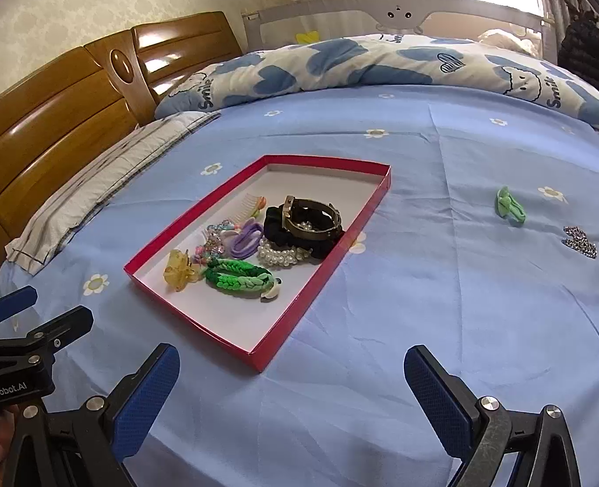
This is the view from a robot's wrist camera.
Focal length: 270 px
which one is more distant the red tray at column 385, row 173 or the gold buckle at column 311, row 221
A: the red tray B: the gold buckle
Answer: A: the red tray
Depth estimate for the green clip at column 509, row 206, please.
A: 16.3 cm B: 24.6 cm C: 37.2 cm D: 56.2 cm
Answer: B: 24.6 cm
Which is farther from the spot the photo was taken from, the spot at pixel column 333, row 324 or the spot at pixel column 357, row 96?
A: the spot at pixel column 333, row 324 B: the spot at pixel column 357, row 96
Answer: B: the spot at pixel column 357, row 96
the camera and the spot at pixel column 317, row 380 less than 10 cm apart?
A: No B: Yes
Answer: A: No
